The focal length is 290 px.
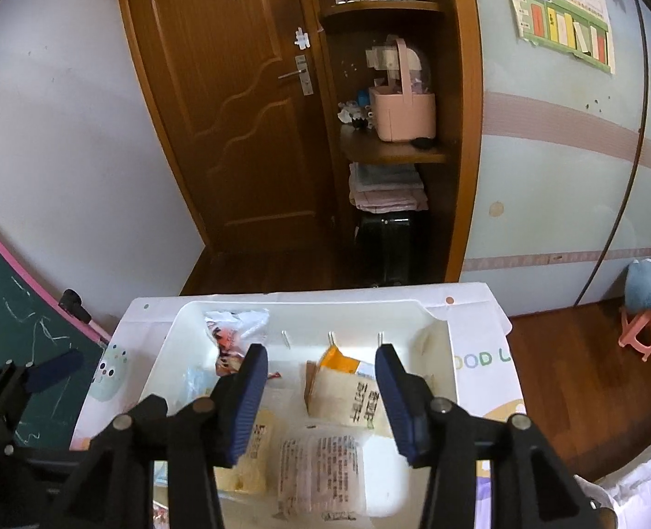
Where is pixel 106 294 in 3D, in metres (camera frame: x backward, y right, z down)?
(-0.867, -0.865, 0.106)

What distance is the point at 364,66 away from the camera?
96.6 cm

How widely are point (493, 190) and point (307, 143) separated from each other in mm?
877

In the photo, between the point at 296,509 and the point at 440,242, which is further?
the point at 440,242

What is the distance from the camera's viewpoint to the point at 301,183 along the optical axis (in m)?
1.396

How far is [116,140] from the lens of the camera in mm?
897

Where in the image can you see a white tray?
(320, 322)

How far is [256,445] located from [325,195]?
4.329 ft

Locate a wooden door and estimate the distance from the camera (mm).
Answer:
(237, 112), 1143 mm

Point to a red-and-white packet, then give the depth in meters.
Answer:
[232, 338], 0.301 meters

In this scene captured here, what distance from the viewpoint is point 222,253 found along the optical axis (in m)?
1.719

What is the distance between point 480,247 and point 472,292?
1.696 feet

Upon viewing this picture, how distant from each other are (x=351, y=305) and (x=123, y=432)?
25.5cm

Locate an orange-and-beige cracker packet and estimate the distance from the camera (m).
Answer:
(348, 398), 0.274 m

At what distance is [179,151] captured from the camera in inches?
50.05

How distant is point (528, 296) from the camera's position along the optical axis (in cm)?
95.5

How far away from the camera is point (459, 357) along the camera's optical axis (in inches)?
12.28

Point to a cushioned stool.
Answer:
(648, 310)

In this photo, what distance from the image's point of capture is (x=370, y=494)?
8.29 inches

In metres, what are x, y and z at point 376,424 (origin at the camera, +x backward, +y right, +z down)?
(-0.256, 0.054, 0.166)

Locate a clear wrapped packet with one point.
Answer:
[320,477]

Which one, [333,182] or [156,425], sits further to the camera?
[333,182]

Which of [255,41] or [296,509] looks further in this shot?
[255,41]
